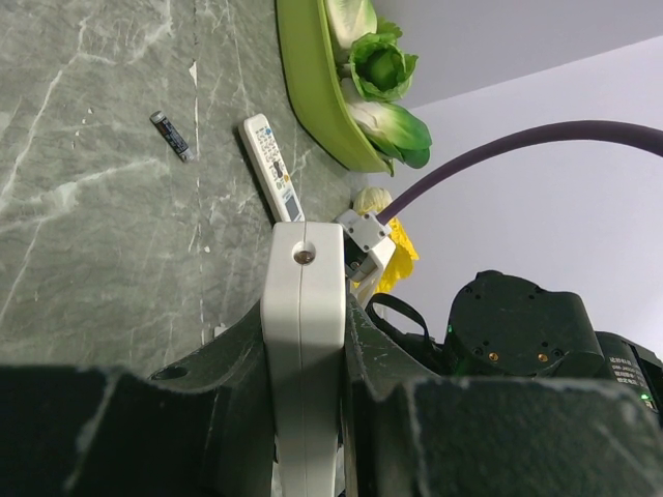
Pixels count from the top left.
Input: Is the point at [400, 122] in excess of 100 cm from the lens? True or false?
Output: false
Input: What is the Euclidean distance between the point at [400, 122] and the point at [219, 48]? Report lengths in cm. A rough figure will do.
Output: I'd say 31 cm.
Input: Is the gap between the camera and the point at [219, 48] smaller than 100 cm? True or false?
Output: true
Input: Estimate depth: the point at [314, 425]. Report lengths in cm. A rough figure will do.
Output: I'd say 12 cm.
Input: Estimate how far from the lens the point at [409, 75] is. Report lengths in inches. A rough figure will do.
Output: Around 19 in.
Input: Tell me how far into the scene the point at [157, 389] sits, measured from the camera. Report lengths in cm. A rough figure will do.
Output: It's 4 cm away.
